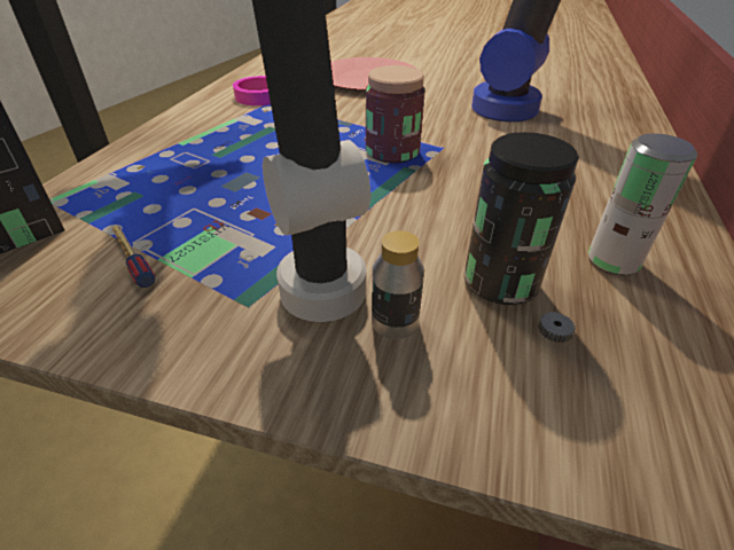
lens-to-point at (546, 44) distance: 76 centimeters.
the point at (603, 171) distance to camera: 66 centimeters.
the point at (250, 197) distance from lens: 59 centimeters.
